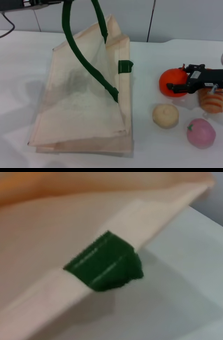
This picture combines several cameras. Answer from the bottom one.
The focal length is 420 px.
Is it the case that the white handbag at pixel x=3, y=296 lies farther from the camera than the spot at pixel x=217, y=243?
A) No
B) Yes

A

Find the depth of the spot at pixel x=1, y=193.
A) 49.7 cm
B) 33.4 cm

B

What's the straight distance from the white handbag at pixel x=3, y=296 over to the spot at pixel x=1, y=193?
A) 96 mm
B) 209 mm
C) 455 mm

A

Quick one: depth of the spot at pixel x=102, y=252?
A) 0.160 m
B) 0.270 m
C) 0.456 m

B

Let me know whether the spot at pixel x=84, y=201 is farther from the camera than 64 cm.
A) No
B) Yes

A

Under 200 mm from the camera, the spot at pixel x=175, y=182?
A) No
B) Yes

A

